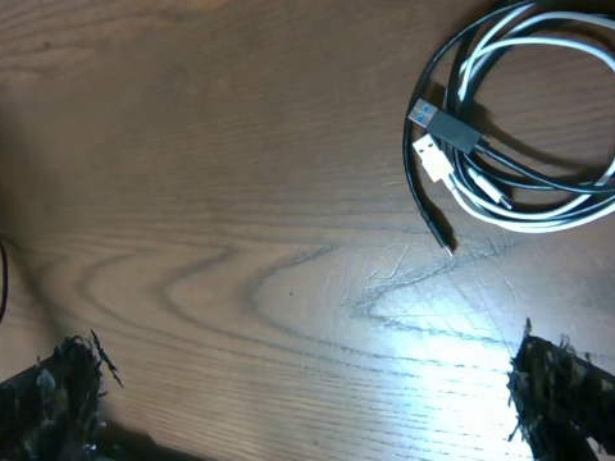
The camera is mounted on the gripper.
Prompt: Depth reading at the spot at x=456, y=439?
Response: 10.8 in

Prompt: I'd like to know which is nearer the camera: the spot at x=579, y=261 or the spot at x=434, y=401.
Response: the spot at x=579, y=261

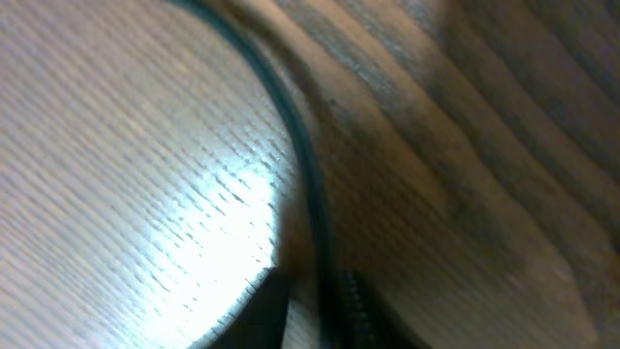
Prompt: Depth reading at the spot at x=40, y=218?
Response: 4.1 in

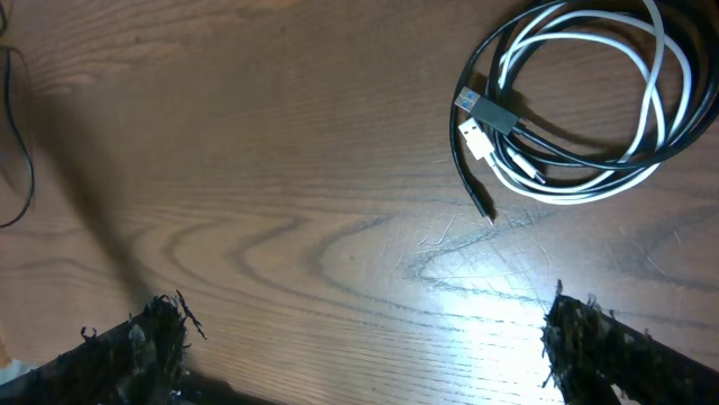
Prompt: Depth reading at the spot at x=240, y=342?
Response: 15.6 in

